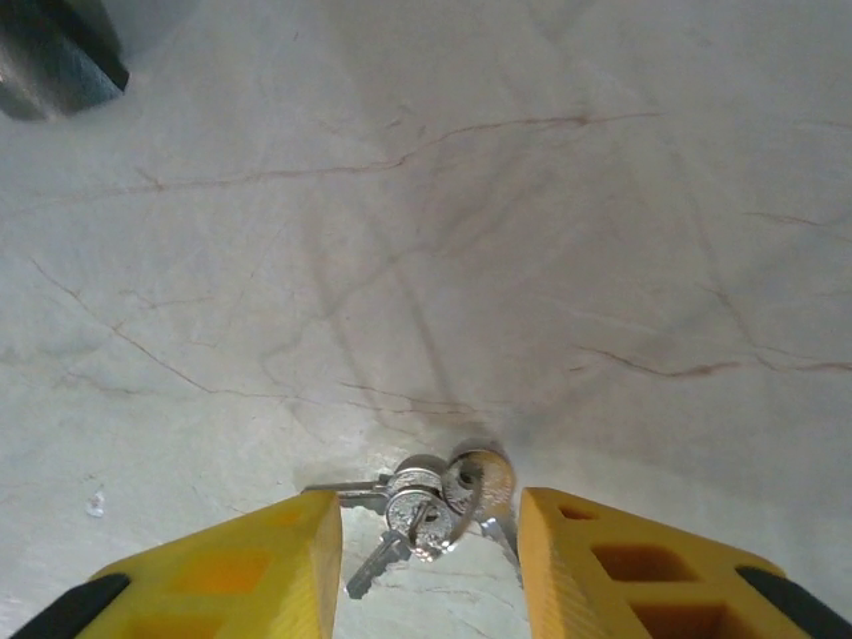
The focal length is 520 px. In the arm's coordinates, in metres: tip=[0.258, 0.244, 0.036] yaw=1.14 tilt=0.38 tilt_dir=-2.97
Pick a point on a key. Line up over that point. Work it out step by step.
Key: at (424, 495)
Going straight down, the gripper lands at: (452, 460)
Offset right in the picture: about -0.007 m
Offset up in the picture: about -0.010 m
Picture right, in the arm's axes = (cos(yaw), sin(yaw)) = (cos(1.14), sin(1.14)) = (0.418, 0.909)
Picture up, in the arm's axes = (-sin(yaw), cos(yaw)) = (-0.909, 0.418)
Move = offset right * picture right + offset up * picture up = -0.007 * (0.418, 0.909) + (-0.010) * (-0.909, 0.418) = (0.006, -0.011) m
New position = tip + move = (0.258, 0.244) + (0.006, -0.011) = (0.264, 0.233) m
Distance to move = sqrt(0.006^2 + (-0.011)^2) = 0.013 m
Lined up before the move (within 0.02 m)? 0.013 < 0.02, so yes
